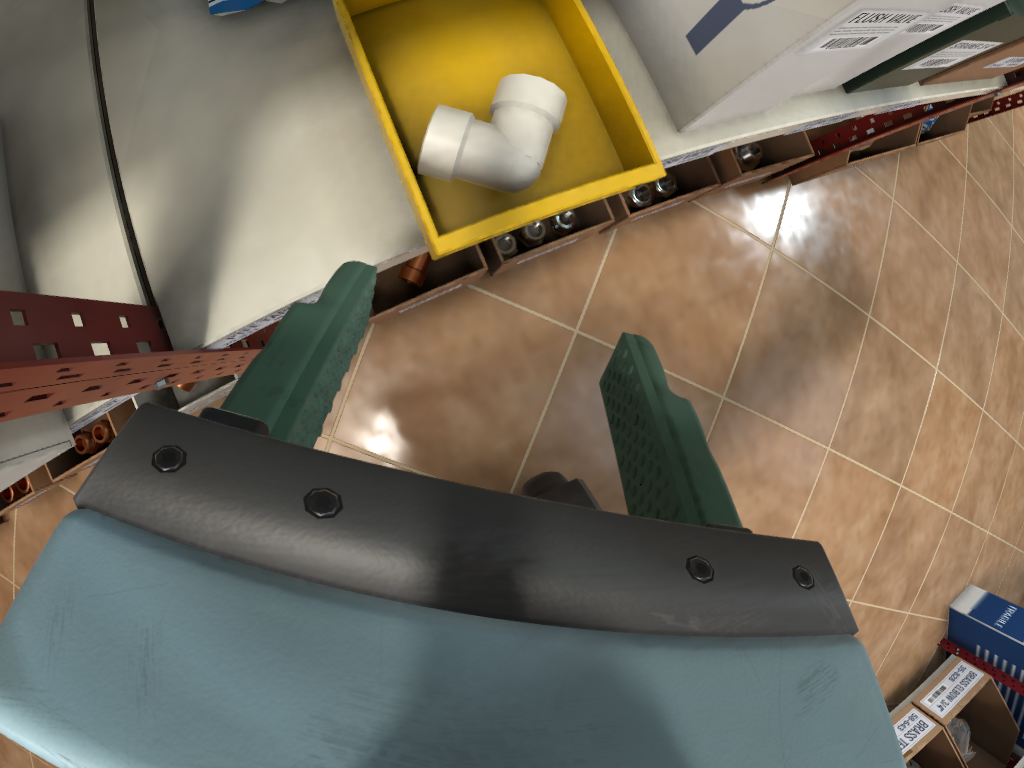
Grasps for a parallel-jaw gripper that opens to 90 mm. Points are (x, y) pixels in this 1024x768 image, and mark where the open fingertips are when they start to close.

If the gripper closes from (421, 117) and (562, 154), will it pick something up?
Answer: Yes

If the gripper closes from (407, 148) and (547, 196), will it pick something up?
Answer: No

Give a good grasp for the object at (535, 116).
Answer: [[414, 121], [560, 166]]

